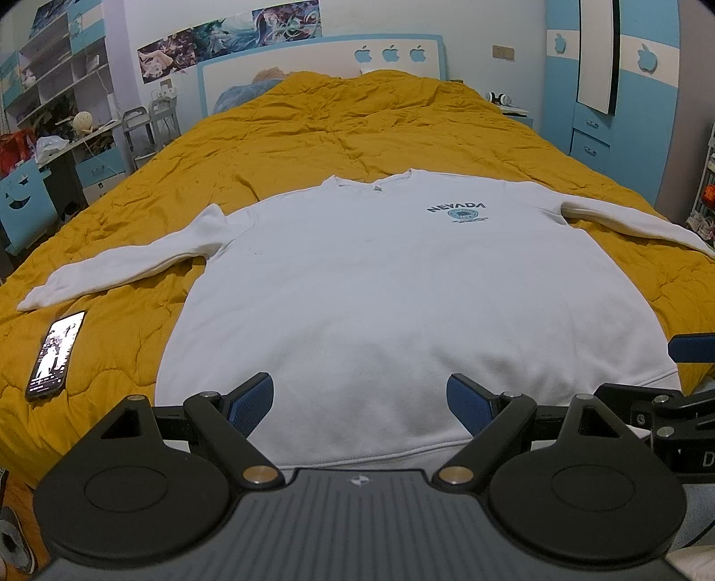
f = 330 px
Give a pixel on the mustard quilt, and its distance along the optical axis in cm.
Answer: (357,129), 100.7 centimetres
Point to a white long-sleeved sweatshirt.
Answer: (379,286)
